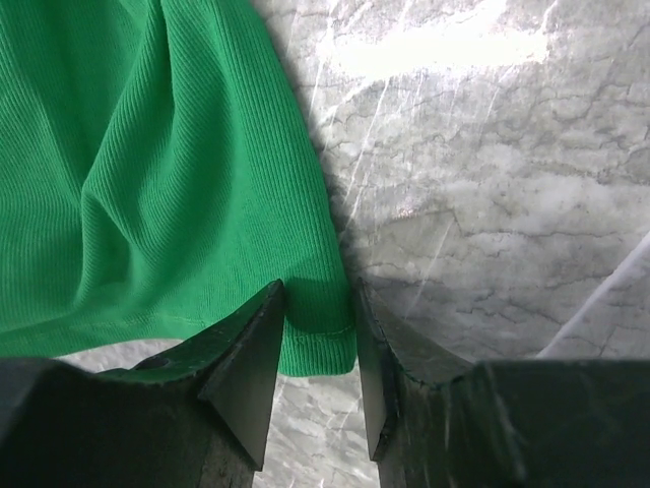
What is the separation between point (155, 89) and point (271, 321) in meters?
0.100

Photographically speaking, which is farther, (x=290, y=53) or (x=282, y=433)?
(x=282, y=433)

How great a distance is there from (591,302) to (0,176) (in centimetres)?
24.1

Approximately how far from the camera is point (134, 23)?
160mm

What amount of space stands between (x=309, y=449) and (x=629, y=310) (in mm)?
163

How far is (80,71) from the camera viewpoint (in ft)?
0.572

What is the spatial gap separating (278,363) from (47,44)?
0.164 metres

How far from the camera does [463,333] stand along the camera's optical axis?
13.1 centimetres

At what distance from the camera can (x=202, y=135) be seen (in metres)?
0.151

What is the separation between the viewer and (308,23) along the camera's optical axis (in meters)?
0.130

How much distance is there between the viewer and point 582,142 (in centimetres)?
9.6

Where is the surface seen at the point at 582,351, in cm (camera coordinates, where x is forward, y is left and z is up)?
(11.1, -7.0, -3.1)

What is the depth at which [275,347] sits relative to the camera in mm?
139

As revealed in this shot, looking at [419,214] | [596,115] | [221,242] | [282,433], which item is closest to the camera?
[596,115]

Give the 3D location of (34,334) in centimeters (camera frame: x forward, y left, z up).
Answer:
(20.8, 15.7, -4.9)

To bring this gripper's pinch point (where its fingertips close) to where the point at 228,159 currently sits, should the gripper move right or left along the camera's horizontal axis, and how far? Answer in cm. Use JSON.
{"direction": "left", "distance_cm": 3.6}

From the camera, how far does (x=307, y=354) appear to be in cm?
15.3

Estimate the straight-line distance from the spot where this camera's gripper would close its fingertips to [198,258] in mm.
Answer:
65

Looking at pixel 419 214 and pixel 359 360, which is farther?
pixel 359 360

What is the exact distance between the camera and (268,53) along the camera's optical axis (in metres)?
0.137

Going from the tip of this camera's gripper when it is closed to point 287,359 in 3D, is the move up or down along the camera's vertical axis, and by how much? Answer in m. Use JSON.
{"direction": "down", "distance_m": 0.028}

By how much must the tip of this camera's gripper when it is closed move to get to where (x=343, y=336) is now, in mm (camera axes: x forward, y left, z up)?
(2, -9, -17)

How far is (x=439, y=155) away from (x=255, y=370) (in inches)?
3.16

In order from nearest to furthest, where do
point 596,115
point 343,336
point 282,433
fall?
point 596,115
point 343,336
point 282,433

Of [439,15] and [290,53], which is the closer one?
[439,15]

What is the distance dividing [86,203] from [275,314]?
0.100 meters

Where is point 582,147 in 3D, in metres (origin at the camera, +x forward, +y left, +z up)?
(0.096, -0.061, 0.023)
